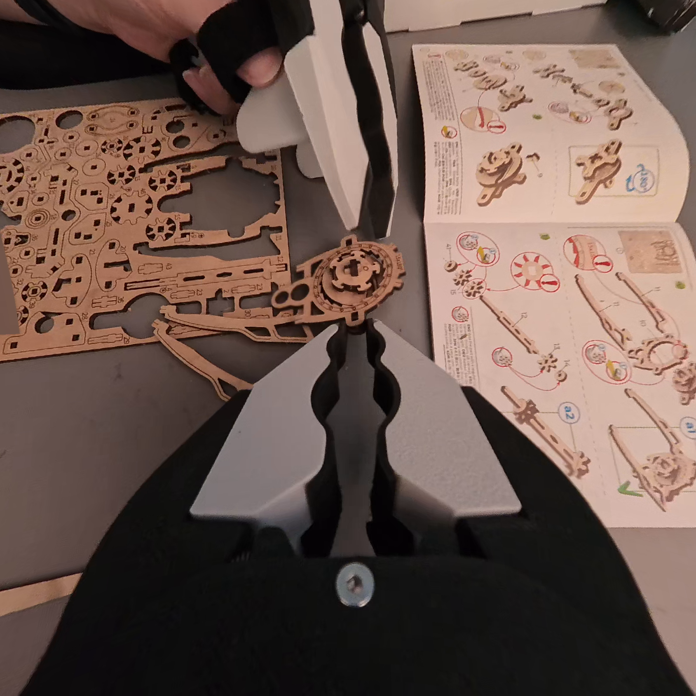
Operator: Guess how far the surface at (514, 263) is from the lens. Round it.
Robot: It's roughly 7in from the lens.
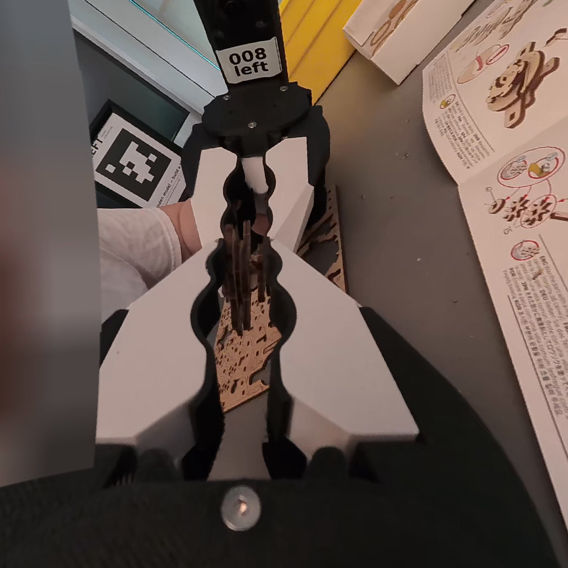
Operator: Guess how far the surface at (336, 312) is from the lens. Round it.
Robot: It's roughly 4in from the lens.
